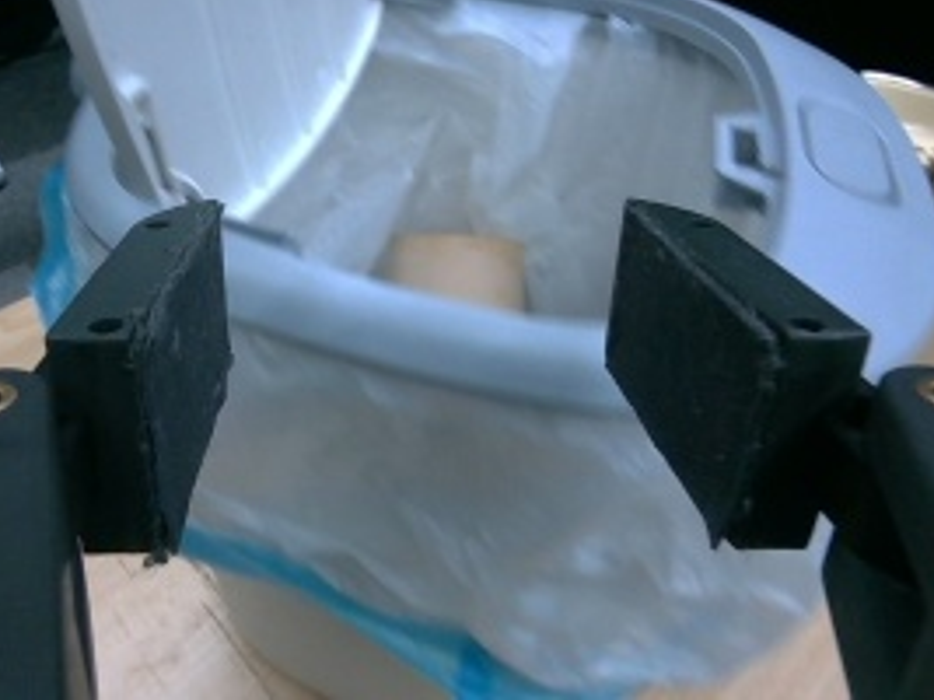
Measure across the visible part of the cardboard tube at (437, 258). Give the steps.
Real size ≈ 5.4 cm
Opposite edges: (384, 248), (521, 276)
Apparent size = √((521 - 384)² + (276 - 248)²) = 140 px
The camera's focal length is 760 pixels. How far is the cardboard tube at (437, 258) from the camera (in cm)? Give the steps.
Distance = focal length · real size / apparent size = 760 · 5.4 / 140 = 29.3 cm
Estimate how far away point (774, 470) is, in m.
0.079
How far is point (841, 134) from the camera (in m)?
0.187
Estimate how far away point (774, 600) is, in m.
0.168
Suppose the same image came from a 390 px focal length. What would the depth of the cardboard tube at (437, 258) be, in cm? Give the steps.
Distance = focal length · real size / apparent size = 390 · 5.4 / 140 = 15.0 cm
